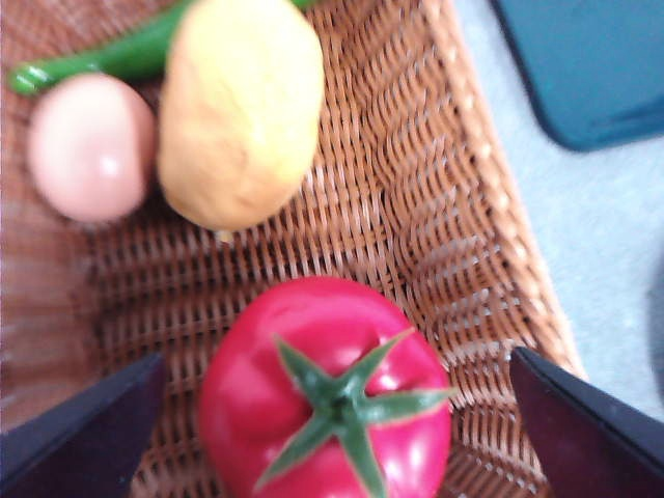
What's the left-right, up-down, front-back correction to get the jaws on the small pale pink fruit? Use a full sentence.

Reaching the small pale pink fruit means the fingers travel 9.0 cm to the left, 4.6 cm up and 6.8 cm forward.

